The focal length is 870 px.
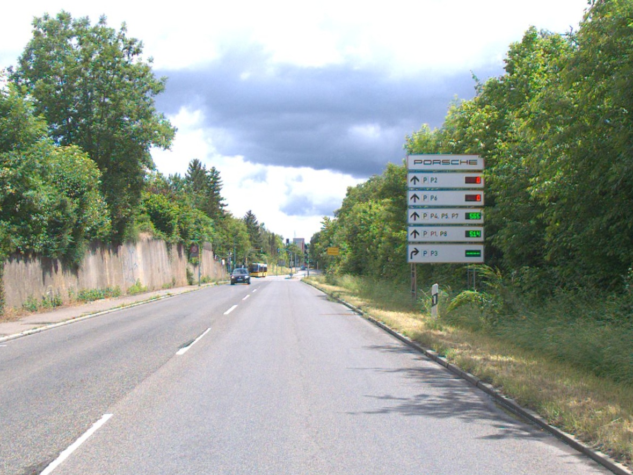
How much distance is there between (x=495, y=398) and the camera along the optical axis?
10.3 metres

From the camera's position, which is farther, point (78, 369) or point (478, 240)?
point (478, 240)

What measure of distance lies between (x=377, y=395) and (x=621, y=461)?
3.96 metres

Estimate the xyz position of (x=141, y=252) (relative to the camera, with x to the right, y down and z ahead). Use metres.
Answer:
(-10.36, 0.84, 51.19)

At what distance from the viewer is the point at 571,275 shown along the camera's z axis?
21.9 m

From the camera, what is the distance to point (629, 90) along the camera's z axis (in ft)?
49.8

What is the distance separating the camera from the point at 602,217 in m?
19.1

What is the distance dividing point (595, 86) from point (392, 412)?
386 inches

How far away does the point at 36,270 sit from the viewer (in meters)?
29.3

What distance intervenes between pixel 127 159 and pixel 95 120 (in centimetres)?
777

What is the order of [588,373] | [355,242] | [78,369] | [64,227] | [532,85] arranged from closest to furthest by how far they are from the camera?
[588,373]
[78,369]
[532,85]
[64,227]
[355,242]

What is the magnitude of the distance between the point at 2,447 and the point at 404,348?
986 cm

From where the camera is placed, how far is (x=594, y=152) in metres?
17.8

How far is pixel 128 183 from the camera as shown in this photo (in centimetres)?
4273

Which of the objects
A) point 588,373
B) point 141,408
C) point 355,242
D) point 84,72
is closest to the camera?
point 141,408

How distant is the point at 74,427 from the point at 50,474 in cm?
191

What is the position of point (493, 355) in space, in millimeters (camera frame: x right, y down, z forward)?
(2689, 1712, 13199)

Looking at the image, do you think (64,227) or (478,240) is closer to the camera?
(478,240)

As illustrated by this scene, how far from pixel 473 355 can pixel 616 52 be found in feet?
22.7

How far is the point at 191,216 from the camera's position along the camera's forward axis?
71.2 m

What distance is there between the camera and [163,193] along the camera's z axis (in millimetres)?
72034

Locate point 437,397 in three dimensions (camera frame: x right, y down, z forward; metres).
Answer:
(1.43, 1.79, 10.20)
